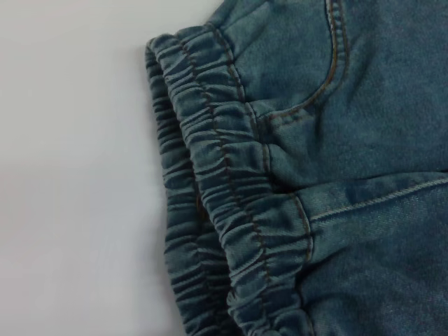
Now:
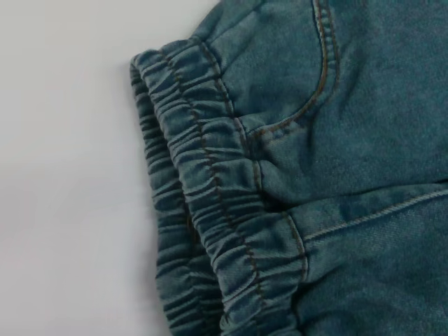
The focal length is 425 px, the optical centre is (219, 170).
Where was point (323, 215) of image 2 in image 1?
[329, 197]
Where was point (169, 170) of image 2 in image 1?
[181, 150]
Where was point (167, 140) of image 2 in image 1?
[180, 121]
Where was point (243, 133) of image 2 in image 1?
[253, 117]
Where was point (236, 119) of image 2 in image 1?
[247, 104]
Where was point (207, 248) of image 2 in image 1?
[216, 224]
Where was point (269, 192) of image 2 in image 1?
[277, 175]
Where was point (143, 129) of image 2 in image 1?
[156, 111]
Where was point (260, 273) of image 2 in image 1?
[267, 250]
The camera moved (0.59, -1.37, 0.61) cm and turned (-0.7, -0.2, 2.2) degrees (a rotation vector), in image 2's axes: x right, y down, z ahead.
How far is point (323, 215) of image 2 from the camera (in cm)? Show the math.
Same point in image 1: (329, 197)
Lens distortion: small
With the camera's turn undone = (329, 197) rotated by (0.7, 0.2, -2.2) degrees = (331, 188)
Disparity in y = 188 − 215 = -27 px
Pixels from centre = 188 − 170 = 18 px
Depth = (focal length × move down − pixels from centre × move ahead) ÷ disparity = (425 × (-1.37) − 18 × 0.61) ÷ (-27) = (-582.25 − 10.98) ÷ (-27) = -593.23 ÷ (-27) = 22.0 cm
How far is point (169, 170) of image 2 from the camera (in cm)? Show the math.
Same point in image 1: (181, 150)
Lens distortion: small
With the camera's turn undone = (181, 150) rotated by (0.7, 0.2, -2.2) degrees = (182, 146)
Disparity in y = 146 − 170 = -24 px
Pixels from centre = 146 − 170 = -24 px
Depth = (focal length × move down − pixels from centre × move ahead) ÷ disparity = (425 × (-1.37) − (-24) × 0.61) ÷ (-24) = (-582.25 − (-14.64)) ÷ (-24) = -567.61 ÷ (-24) = 23.7 cm
